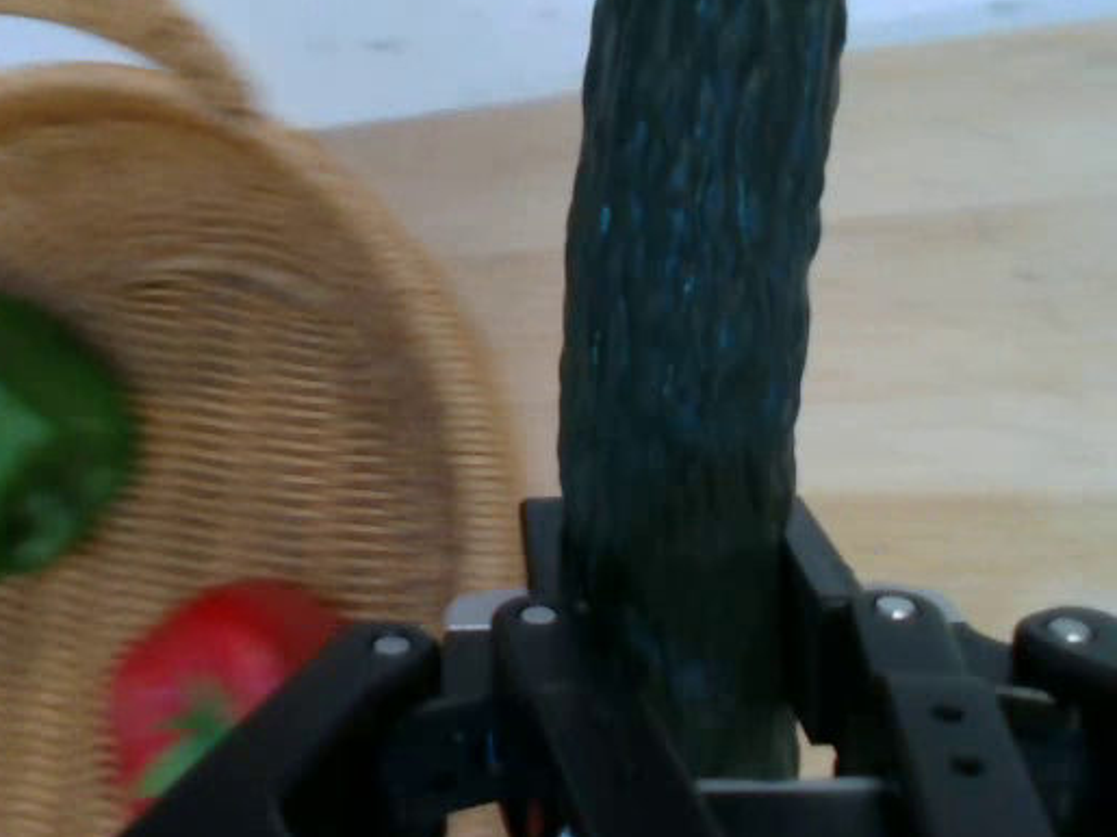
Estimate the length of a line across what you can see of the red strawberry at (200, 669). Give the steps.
True size ≈ 6.4 cm
Endpoints: (109, 753), (293, 585)
Size in the image = √((293 - 109)² + (753 - 585)²) = 249 px
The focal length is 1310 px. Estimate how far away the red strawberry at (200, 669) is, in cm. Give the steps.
Depth = focal length × true size / size in the image = 1310 × 6.4 / 249 = 33.7 cm
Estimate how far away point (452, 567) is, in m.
0.38
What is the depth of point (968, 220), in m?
0.34
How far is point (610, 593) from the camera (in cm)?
15.4
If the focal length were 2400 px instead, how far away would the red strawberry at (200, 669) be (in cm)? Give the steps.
Depth = focal length × true size / size in the image = 2400 × 6.4 / 249 = 61.7 cm
